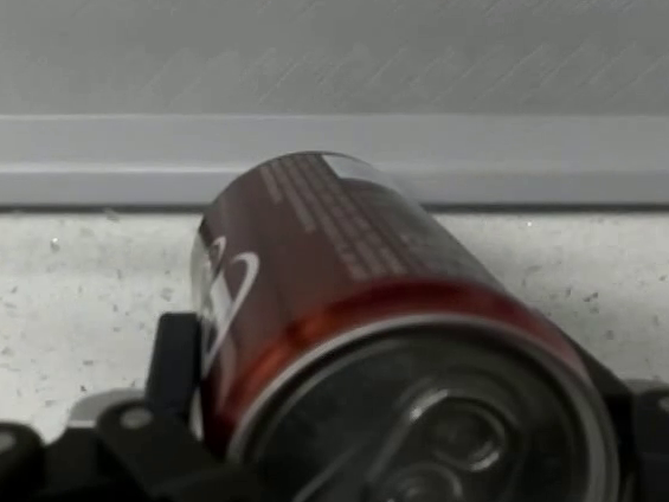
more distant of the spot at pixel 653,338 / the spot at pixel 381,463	spot at pixel 653,338
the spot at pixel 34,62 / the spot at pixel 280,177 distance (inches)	3.2
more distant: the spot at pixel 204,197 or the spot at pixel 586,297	spot at pixel 586,297
